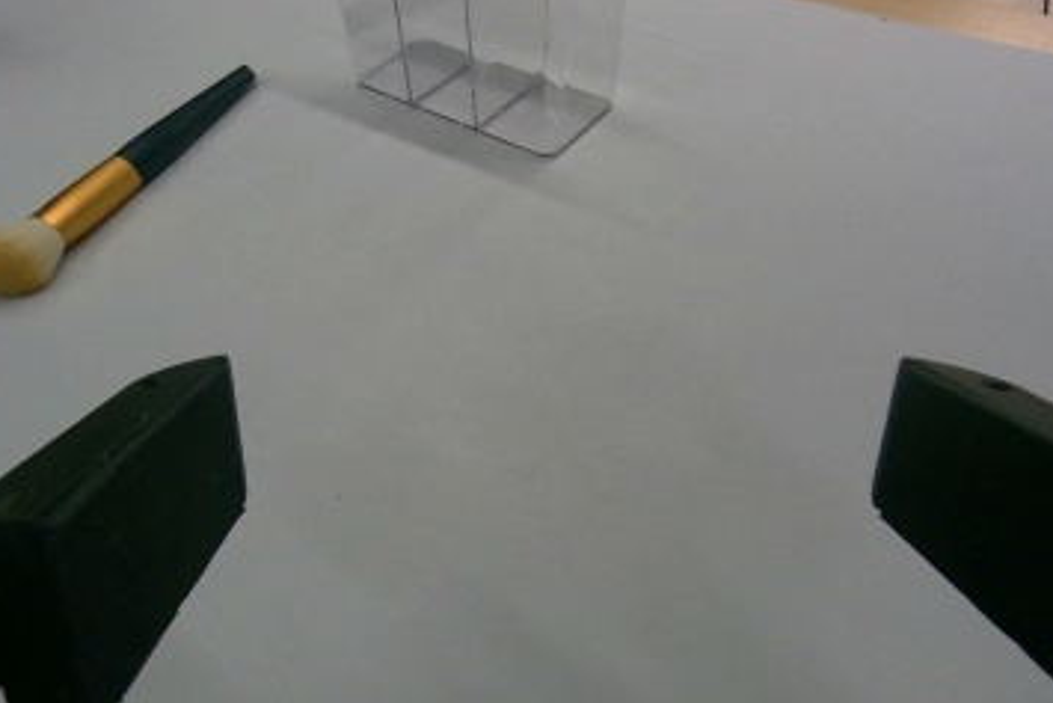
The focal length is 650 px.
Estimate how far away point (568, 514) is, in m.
0.19
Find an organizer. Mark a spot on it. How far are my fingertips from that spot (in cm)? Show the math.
Where the fingertips would meet: pixel (545, 387), depth: about 11.2 cm
Organizer: pixel (496, 60), depth: about 27.0 cm
Forward = object depth - fingertip depth = 27.0 - 11.2 = 15.8 cm
Right of the fingertips: about -0.8 cm
Down from the fingertips: about -12.8 cm
Distance = sqrt(forward^2 + right^2 + down^2) = sqrt(15.8^2 + (-0.8)^2 + (-12.8)^2) = 20.3 cm
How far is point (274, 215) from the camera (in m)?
0.28
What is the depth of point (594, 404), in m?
0.21
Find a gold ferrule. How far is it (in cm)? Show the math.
Pixel: (81, 206)
Opposite edges: (54, 227), (132, 168)
Size in pixels = sqrt((132 - 54)^2 + (227 - 168)^2) = 98 px
Physical size: about 4.2 cm
Distance = focal length * physical size / size in pixels = 650 * 4.2 / 98 = 27.9 cm
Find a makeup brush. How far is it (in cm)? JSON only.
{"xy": [7, 253], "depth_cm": 24.3}
